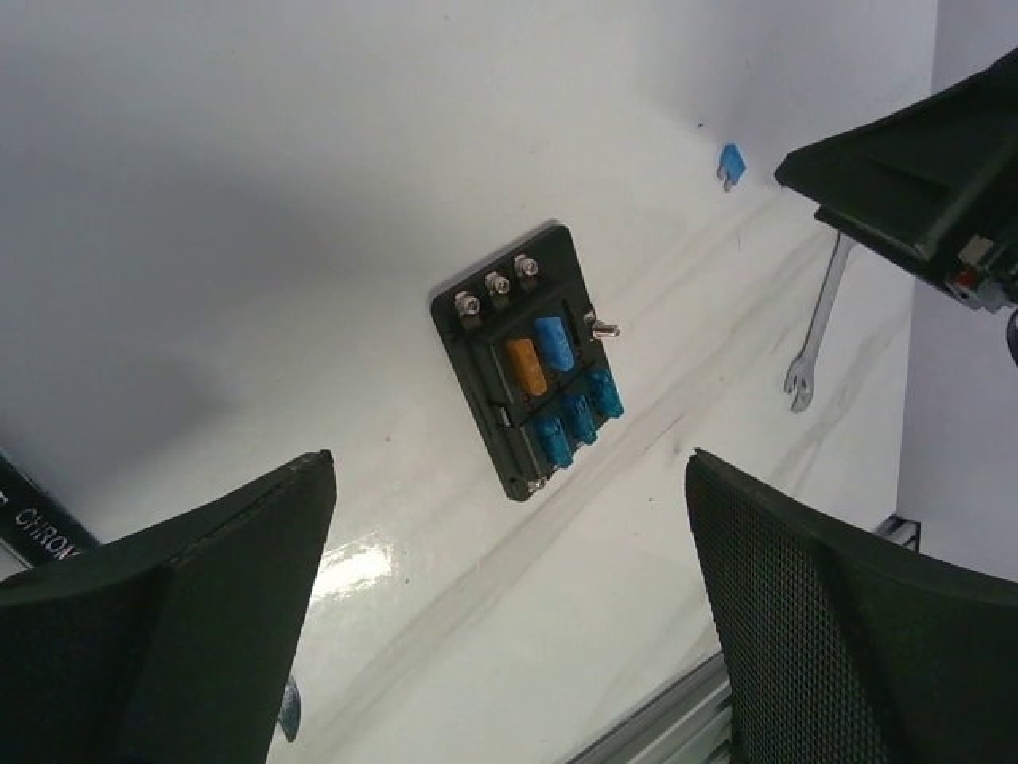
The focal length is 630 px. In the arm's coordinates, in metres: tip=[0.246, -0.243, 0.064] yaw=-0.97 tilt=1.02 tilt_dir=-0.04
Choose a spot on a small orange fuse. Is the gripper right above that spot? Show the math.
Small orange fuse: pixel (525, 358)
Spot straight below the gripper: (357, 426)
Offset right in the picture ≈ 0.047 m
Offset up in the picture ≈ 0.020 m
Picture right, in the arm's axes = (cos(yaw), sin(yaw)) = (cos(-0.97), sin(-0.97)) = (0.565, -0.825)
Picture up, in the arm's axes = (-sin(yaw), cos(yaw)) = (0.825, 0.565)
Move = offset right × picture right + offset up × picture up = 0.047 × (0.565, -0.825) + 0.020 × (0.825, 0.565) = (0.043, -0.027) m
Goal = tip + move = (0.246, -0.243) + (0.043, -0.027) = (0.289, -0.270) m
Distance to move = √(0.043² + (-0.027)²) = 0.051 m
Lined up (within 0.02 m)? 0.051 ≥ 0.02, so no
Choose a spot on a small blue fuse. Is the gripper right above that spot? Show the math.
Small blue fuse: pixel (549, 428)
Spot straight below the gripper: (357, 426)
Offset right in the picture ≈ 0.060 m
Offset up in the picture ≈ -0.006 m
Picture right, in the arm's axes = (cos(yaw), sin(yaw)) = (cos(-0.97), sin(-0.97)) = (0.565, -0.825)
Picture up, in the arm's axes = (-sin(yaw), cos(yaw)) = (0.825, 0.565)
Move = offset right × picture right + offset up × picture up = 0.060 × (0.565, -0.825) + (-0.006) × (0.825, 0.565) = (0.029, -0.053) m
Goal = tip + move = (0.246, -0.243) + (0.029, -0.053) = (0.275, -0.296) m
Distance to move = √(0.029² + (-0.053)²) = 0.060 m
Lined up (within 0.02 m)? 0.060 ≥ 0.02, so no
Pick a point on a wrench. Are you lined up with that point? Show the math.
Wrench: pixel (800, 382)
Spot straight below the gripper: (357, 426)
Offset right in the picture ≈ 0.325 m
Offset up in the picture ≈ -0.016 m (as if seen from straight overhead; perspective puts the point's pixel above the landing spot)
Picture right, in the arm's axes = (cos(yaw), sin(yaw)) = (cos(-0.97), sin(-0.97)) = (0.565, -0.825)
Picture up, in the arm's axes = (-sin(yaw), cos(yaw)) = (0.825, 0.565)
Move = offset right × picture right + offset up × picture up = 0.325 × (0.565, -0.825) + (-0.016) × (0.825, 0.565) = (0.170, -0.277) m
Goal = tip + move = (0.246, -0.243) + (0.170, -0.277) = (0.416, -0.520) m
Distance to move = √(0.170² + (-0.277)²) = 0.325 m
Lined up (within 0.02 m)? 0.325 ≥ 0.02, so no
